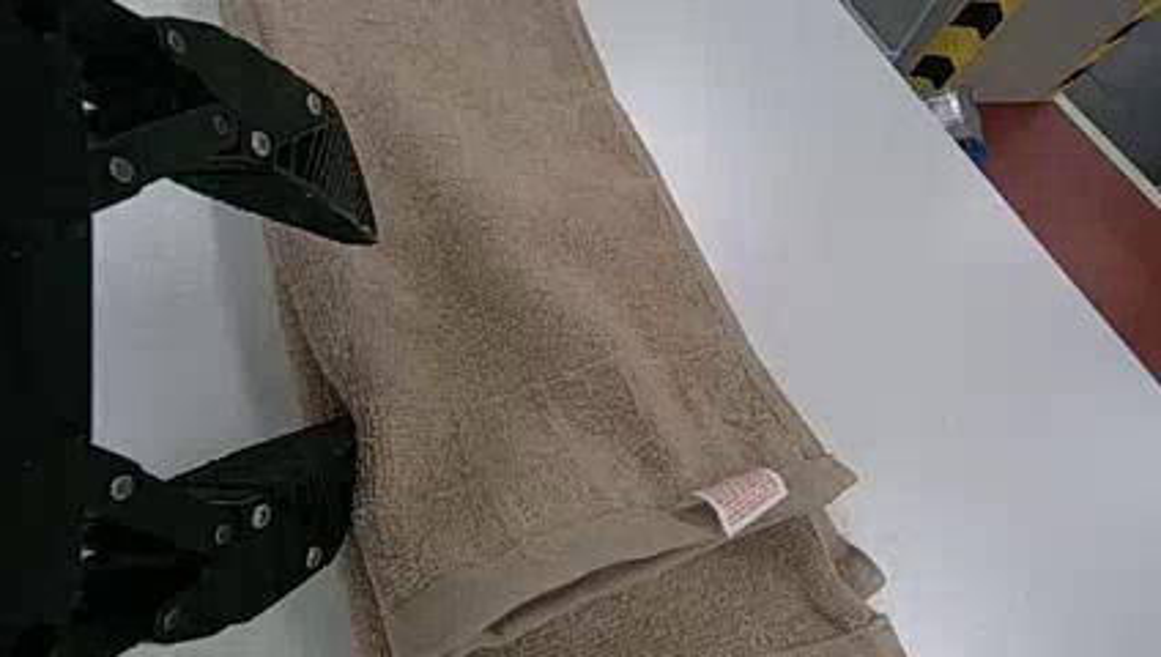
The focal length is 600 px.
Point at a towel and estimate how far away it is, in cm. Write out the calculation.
Location: (521, 340)
Edges: (302, 388), (718, 290)
Apparent size = √((718 − 302)² + (388 − 290)²) = 427 px
True size ≈ 17.1 cm
Distance from the camera = focal length × true size / apparent size = 600 × 17.1 / 427 = 24.0 cm
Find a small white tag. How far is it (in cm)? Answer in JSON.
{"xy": [751, 491], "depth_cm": 19.9}
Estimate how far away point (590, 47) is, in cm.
33.4
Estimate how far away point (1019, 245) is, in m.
0.36
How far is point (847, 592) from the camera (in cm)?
20.2
